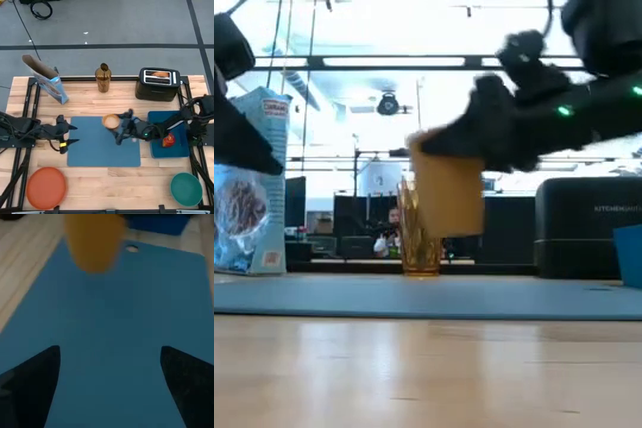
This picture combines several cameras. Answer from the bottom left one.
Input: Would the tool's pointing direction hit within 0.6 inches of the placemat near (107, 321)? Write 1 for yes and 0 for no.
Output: 0
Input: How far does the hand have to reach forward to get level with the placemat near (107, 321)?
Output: 15.4 centimetres
